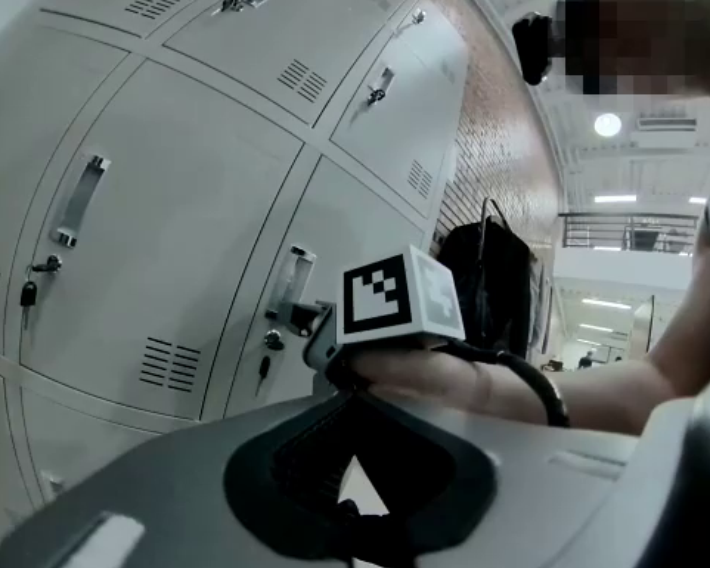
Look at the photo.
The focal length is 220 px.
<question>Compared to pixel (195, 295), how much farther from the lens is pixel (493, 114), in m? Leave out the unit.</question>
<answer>1.451</answer>
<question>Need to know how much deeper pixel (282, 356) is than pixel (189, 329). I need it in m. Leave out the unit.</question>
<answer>0.071</answer>
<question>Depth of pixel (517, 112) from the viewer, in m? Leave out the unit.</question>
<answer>2.181</answer>
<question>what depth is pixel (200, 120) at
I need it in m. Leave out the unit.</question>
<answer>0.212</answer>
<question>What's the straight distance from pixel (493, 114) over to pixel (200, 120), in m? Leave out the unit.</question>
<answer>2.626</answer>
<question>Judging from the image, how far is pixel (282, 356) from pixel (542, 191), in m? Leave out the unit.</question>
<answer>4.344</answer>
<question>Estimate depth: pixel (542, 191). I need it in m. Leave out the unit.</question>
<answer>2.814</answer>
